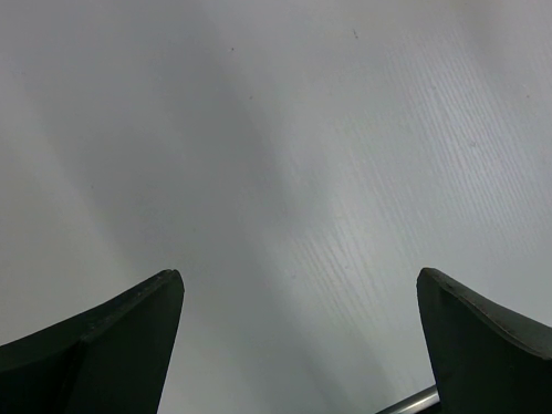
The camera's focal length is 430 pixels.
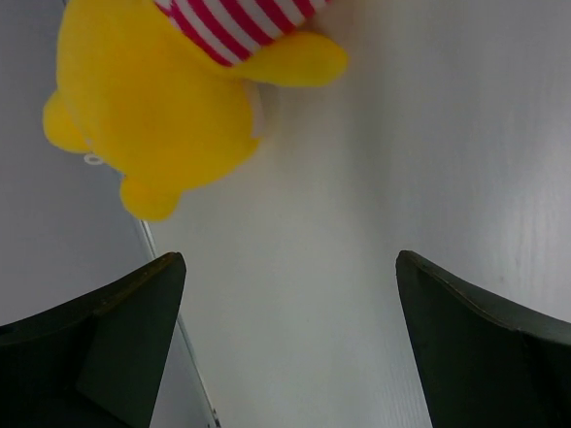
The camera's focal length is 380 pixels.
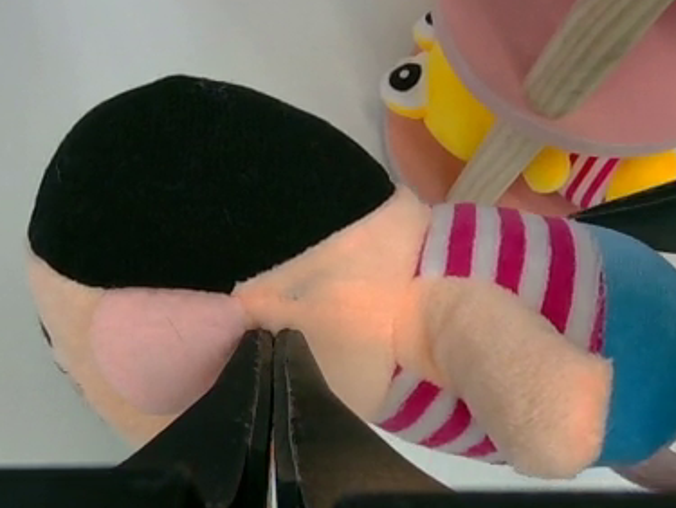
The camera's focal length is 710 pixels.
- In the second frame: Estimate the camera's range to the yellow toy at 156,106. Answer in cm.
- about 17.3 cm
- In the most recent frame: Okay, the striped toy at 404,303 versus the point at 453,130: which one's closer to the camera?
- the striped toy at 404,303
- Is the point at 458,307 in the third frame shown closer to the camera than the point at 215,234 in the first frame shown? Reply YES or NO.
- YES
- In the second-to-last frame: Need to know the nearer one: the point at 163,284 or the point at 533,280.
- the point at 163,284
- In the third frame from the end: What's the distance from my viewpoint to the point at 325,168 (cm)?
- about 31.2 cm
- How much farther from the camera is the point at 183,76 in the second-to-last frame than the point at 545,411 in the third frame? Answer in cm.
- 2.9 cm
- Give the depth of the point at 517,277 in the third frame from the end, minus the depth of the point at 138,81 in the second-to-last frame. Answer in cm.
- 15.8 cm
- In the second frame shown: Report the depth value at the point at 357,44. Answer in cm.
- about 19.8 cm
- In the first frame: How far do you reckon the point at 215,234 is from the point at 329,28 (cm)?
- about 16.4 cm
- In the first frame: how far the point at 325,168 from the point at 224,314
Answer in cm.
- about 13.3 cm
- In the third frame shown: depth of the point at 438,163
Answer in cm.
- about 51.9 cm
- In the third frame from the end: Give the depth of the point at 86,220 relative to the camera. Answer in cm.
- about 31.3 cm
